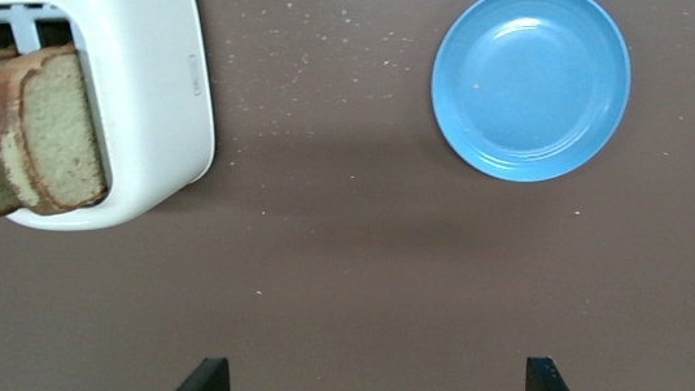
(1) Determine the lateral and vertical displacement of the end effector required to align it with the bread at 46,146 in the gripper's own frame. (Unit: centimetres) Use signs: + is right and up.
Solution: -22.6, 6.9
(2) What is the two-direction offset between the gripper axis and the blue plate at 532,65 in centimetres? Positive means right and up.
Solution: 13.3, 14.6
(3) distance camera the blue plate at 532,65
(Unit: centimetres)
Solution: 51.2
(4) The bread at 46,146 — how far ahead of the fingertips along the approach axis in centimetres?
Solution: 16.3
